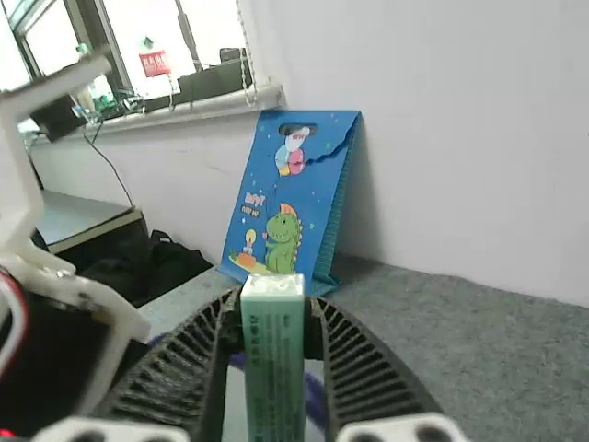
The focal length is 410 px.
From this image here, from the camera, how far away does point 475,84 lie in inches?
16.05

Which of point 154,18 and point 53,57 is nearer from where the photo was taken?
point 154,18

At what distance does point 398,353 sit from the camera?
41.3 centimetres

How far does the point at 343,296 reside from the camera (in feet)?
1.72

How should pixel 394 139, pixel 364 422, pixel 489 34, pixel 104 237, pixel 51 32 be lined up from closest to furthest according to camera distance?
1. pixel 364 422
2. pixel 489 34
3. pixel 394 139
4. pixel 104 237
5. pixel 51 32

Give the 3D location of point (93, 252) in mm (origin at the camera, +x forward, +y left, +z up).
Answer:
(1121, 565, -84)

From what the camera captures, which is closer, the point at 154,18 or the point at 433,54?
the point at 433,54

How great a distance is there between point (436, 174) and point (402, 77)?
0.374 feet

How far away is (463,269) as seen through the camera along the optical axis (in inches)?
19.54

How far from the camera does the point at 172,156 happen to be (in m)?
0.90

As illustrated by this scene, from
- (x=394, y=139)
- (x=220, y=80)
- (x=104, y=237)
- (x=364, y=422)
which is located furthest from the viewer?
(x=104, y=237)

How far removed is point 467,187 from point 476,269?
10.0 centimetres

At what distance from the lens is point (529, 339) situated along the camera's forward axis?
0.39 metres

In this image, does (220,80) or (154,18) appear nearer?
(220,80)

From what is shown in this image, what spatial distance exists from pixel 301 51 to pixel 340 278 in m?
0.31

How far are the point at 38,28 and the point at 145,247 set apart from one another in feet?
3.87

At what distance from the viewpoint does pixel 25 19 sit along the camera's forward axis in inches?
61.96

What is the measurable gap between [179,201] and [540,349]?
0.79 metres

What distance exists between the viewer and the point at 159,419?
7.7 cm

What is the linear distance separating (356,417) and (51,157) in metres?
1.80

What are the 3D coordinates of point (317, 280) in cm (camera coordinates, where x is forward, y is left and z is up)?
(52.3, -1.8, -7.4)

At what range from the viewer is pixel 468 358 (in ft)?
1.27

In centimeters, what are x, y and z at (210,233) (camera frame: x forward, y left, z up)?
(91.7, 20.6, -2.7)
